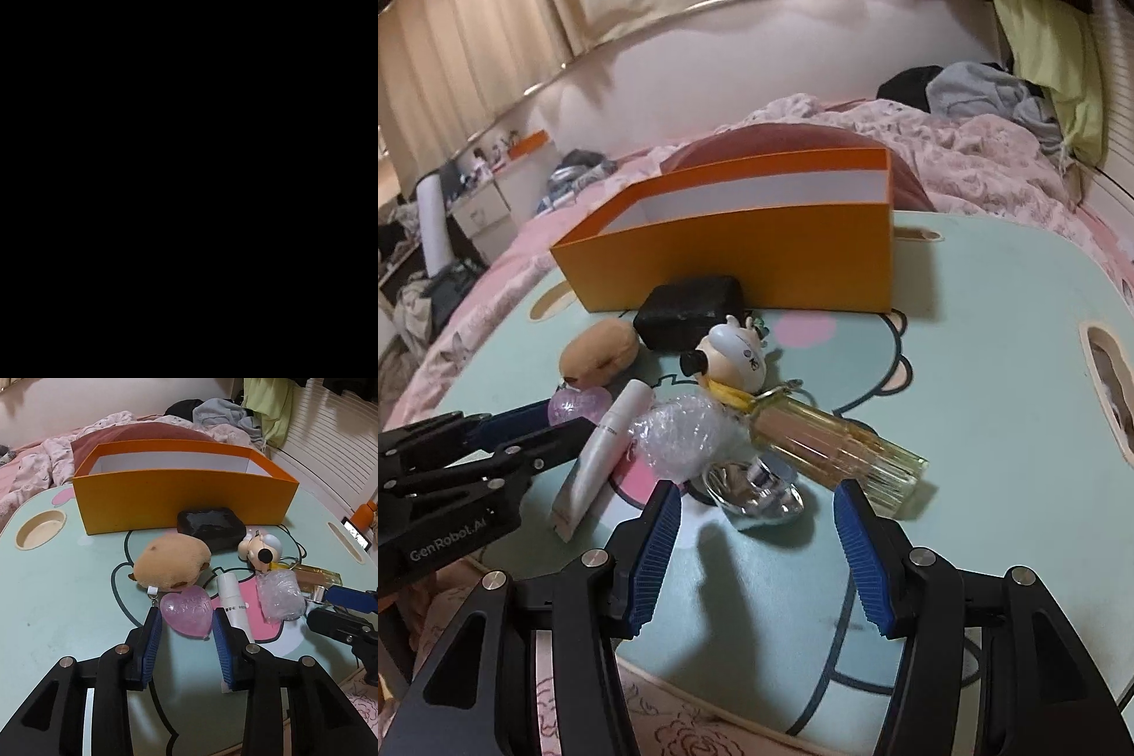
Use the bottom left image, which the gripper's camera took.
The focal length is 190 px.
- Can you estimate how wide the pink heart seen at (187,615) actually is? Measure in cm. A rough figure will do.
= 3
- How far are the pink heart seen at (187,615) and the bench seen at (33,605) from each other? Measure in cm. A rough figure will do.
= 13
